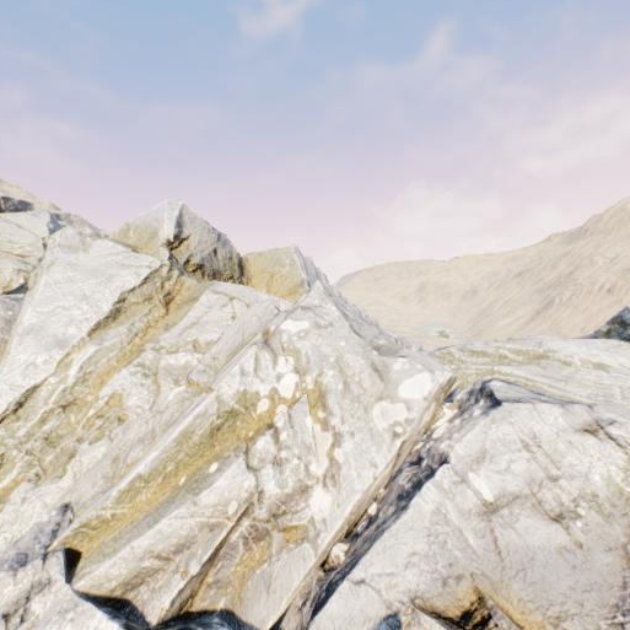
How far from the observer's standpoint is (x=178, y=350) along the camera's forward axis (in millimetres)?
13407

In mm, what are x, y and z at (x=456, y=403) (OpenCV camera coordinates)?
(3200, 1983, 9203)

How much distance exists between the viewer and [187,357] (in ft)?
43.7

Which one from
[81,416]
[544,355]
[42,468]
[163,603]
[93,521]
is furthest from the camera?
[544,355]

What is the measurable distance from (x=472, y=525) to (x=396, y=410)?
7.01 feet

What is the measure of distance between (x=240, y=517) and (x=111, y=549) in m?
2.35

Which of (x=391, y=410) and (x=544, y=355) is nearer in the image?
(x=391, y=410)

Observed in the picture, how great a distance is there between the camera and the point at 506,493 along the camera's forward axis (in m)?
6.45

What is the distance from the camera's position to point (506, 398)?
297 inches

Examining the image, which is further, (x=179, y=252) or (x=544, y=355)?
(x=179, y=252)

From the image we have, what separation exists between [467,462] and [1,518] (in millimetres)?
11426

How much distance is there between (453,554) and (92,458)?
32.1 ft

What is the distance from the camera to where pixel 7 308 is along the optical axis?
1485 centimetres

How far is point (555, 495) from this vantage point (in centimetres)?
631

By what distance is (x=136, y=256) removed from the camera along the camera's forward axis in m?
15.6

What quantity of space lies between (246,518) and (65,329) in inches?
392

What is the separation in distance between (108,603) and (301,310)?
22.4 ft

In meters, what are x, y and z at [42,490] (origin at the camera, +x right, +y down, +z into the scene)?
(-7.29, 4.65, 10.69)

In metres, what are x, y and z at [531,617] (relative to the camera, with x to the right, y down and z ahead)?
(2.84, 3.96, 5.57)

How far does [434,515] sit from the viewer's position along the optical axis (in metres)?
6.45

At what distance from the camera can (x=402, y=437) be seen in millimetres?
7297

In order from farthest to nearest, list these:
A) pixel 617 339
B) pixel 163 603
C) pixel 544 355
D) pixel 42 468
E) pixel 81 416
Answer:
1. pixel 617 339
2. pixel 544 355
3. pixel 81 416
4. pixel 42 468
5. pixel 163 603

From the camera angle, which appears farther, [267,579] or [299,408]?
[299,408]
